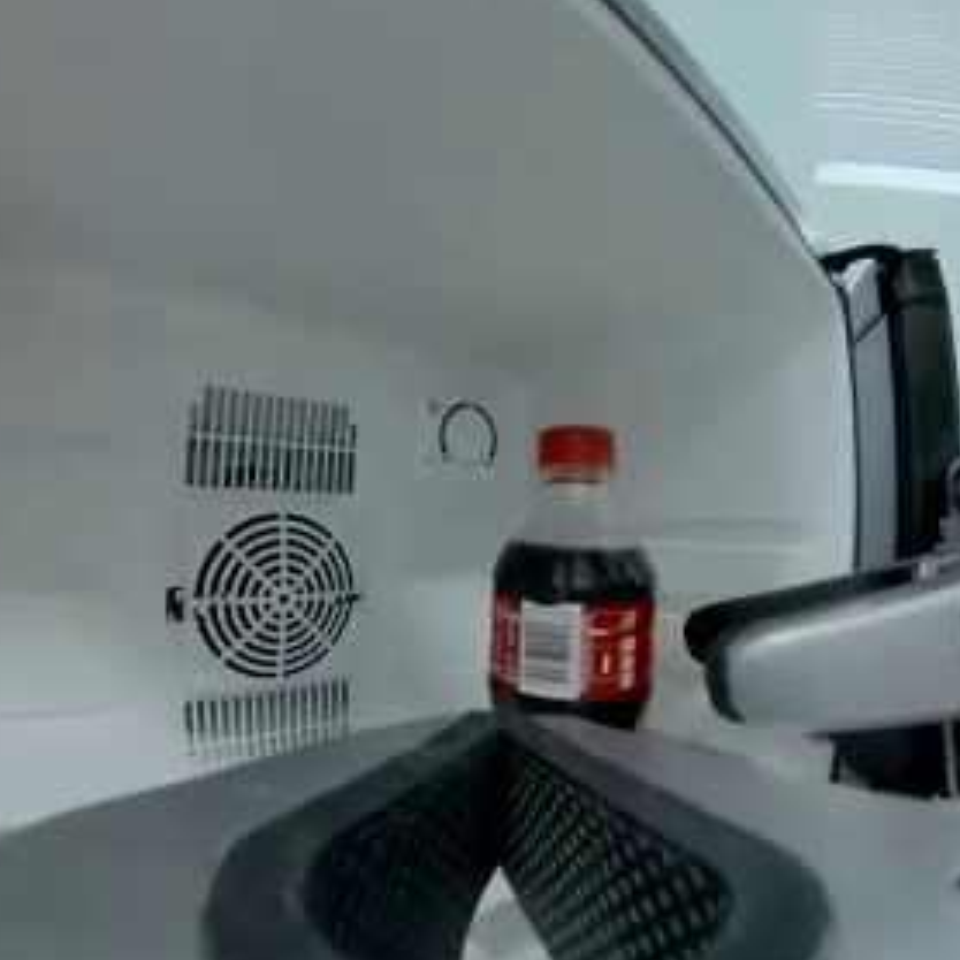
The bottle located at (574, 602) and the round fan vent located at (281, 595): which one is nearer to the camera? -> The bottle is closer to the camera.
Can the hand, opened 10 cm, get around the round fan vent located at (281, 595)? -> yep
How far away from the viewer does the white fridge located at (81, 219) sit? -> It's 141 mm away.
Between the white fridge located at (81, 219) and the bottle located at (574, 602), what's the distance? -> Looks like 215 mm.
